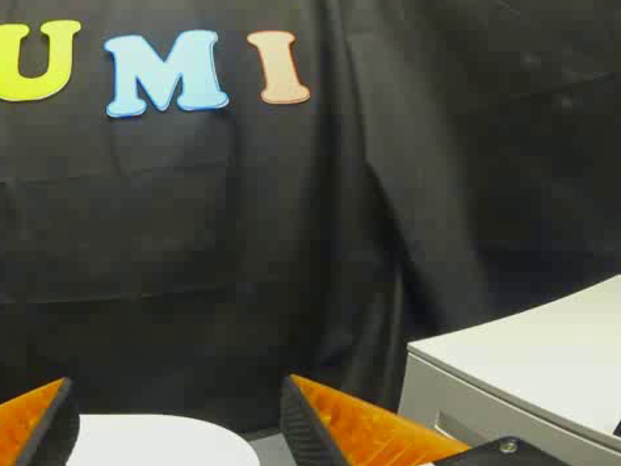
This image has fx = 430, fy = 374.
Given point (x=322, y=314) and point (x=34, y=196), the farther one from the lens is point (x=322, y=314).
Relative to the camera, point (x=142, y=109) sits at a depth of 44.7 inches.
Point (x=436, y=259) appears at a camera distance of 42.4 inches.
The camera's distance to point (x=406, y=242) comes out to 44.5 inches.
